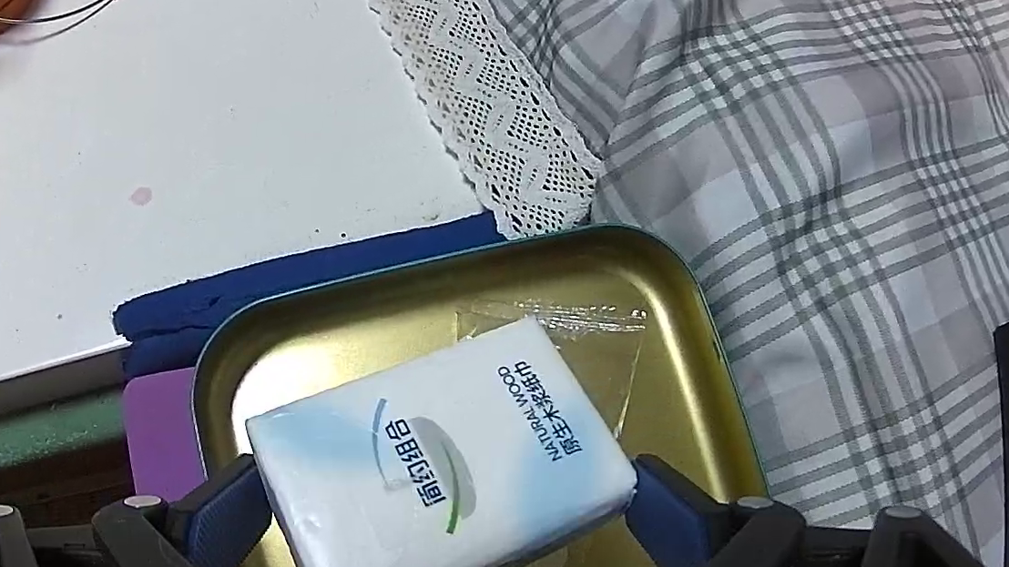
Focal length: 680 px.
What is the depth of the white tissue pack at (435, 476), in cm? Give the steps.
Actual size: about 6.4 cm
Edges: (286, 537), (596, 411)
Size in the image = sqrt((596 - 286)^2 + (537 - 411)^2) = 335 px
Distance from the camera = focal length * actual size / size in the image = 680 * 6.4 / 335 = 13.0 cm
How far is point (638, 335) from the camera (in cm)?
27.9
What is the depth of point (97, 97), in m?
0.319
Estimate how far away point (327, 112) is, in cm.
32.9
